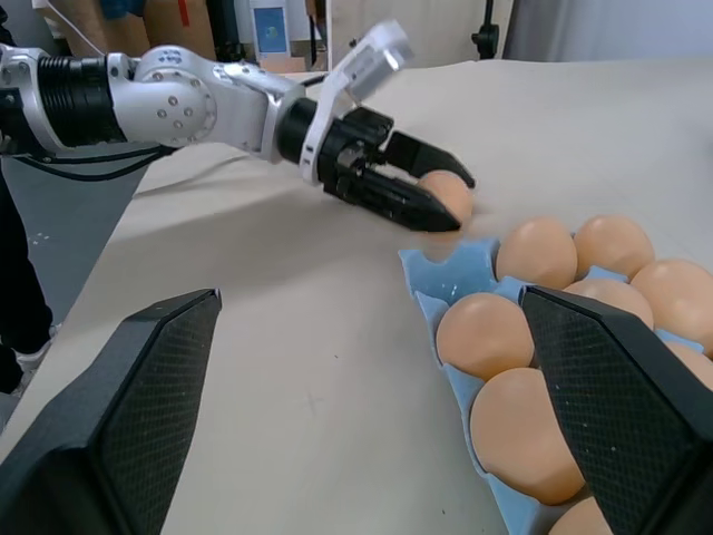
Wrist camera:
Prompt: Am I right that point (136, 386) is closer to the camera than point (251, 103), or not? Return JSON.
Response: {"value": true}

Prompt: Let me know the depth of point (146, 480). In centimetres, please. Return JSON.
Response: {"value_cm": 6.7}

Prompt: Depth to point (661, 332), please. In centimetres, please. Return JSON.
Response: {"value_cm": 19.0}

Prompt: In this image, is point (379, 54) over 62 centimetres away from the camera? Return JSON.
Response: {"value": false}

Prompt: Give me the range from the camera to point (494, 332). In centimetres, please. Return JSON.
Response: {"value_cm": 18.4}

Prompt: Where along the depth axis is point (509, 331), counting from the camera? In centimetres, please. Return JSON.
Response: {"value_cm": 18.5}

